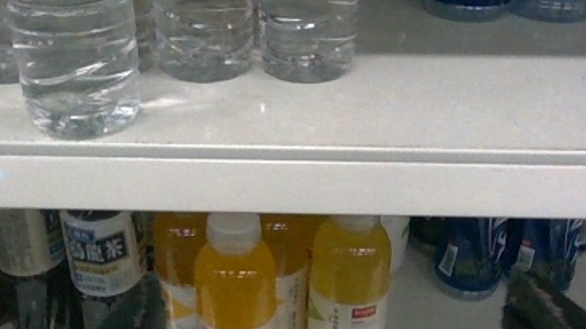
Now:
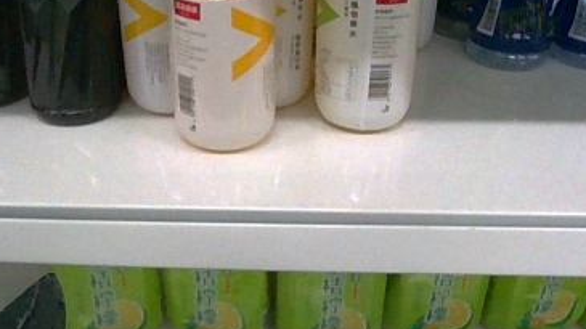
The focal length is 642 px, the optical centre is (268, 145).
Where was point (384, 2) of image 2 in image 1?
[358, 317]
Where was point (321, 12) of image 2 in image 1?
[312, 308]
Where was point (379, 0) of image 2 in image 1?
[354, 316]
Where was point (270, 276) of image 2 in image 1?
out of view
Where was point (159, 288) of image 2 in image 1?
out of view
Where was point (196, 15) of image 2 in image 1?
out of view
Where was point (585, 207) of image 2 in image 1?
out of view
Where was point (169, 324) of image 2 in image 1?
out of view
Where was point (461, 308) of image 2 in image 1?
out of view
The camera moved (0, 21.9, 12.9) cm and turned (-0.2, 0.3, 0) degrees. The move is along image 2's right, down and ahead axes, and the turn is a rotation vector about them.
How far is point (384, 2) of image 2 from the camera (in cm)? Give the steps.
Same point in image 1: (358, 317)
Lens distortion: small
Without the rotation = (358, 317) rotated by (0.2, -0.3, 0) degrees = (354, 314)
Disparity in y = 314 - 2 = 312 px
Pixels from centre = 314 - 145 = 169 px
Depth = (focal length * move down - pixels from centre * move ahead) / disparity = (642 * 21.9 - 169 * 12.9) / 312 = (14059.8 - 2180.1) / 312 = 11879.7 / 312 = 38.1 cm
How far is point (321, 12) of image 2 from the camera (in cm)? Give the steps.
Same point in image 1: (312, 308)
Lens distortion: small
Without the rotation = (312, 308) rotated by (0.2, -0.3, 0) degrees = (309, 306)
Disparity in y = 306 - 12 = 294 px
Pixels from centre = 306 - 145 = 161 px
Depth = (focal length * move down - pixels from centre * move ahead) / disparity = (642 * 21.9 - 161 * 12.9) / 294 = (14059.8 - 2076.9) / 294 = 11982.9 / 294 = 40.8 cm
